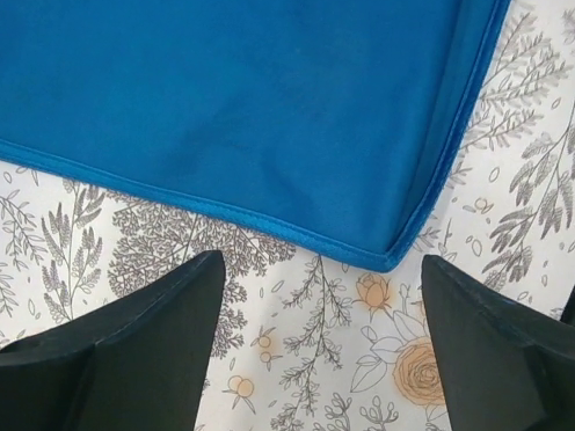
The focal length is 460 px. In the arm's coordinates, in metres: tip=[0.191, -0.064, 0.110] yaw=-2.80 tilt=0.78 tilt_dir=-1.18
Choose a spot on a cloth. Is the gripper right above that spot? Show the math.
Cloth: at (319, 333)
Where the gripper would land: (331, 226)
Error right in the picture ≈ -0.007 m
Error up in the picture ≈ -0.061 m
Picture right, in the arm's axes = (cos(yaw), sin(yaw)) = (cos(-2.80), sin(-2.80)) = (-0.942, -0.335)
Picture up, in the arm's axes = (-sin(yaw), cos(yaw)) = (0.335, -0.942)
Move = error right · picture right + error up · picture up = -0.007 · (-0.942, -0.335) + (-0.061) · (0.335, -0.942) = (-0.014, 0.060) m
New position = tip + move = (0.191, -0.064) + (-0.014, 0.060) = (0.177, -0.004) m
Length of the move = √((-0.014)² + 0.060²) = 0.062 m
Lined up (within 0.02 m)? 0.062 ≥ 0.02, so no
